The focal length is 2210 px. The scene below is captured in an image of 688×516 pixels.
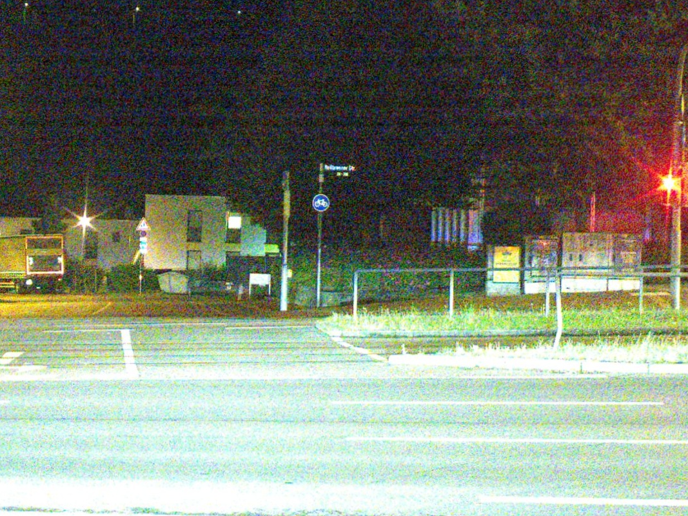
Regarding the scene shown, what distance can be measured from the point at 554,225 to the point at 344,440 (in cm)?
4491

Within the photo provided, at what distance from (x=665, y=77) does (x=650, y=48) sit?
5.62ft

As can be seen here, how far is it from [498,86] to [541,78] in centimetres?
700

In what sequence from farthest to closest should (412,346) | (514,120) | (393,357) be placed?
(514,120) → (412,346) → (393,357)

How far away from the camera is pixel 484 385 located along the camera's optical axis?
2251 cm

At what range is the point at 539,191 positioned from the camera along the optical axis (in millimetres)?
63626

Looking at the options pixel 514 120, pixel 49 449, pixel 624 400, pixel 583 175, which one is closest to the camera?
pixel 49 449

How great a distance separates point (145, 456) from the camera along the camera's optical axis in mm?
15710

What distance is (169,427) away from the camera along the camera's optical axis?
1801cm

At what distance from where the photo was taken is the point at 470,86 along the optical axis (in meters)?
59.9

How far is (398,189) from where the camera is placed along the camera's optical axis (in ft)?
195

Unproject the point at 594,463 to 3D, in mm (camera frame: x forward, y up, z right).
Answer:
(15756, -1447, 1771)

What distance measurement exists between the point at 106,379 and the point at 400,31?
36406 millimetres

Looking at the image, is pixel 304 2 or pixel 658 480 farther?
pixel 304 2

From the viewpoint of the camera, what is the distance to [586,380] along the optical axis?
23.2 meters

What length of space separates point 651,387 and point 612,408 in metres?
2.05

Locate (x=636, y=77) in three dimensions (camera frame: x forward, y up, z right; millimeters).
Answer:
(52310, 4222, 6861)

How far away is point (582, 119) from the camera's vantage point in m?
54.4

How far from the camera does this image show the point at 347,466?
1538 cm

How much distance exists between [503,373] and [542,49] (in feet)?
92.8

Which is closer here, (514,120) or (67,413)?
(67,413)

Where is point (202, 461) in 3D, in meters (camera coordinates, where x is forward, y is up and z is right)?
(15.45, -1.42, -0.99)
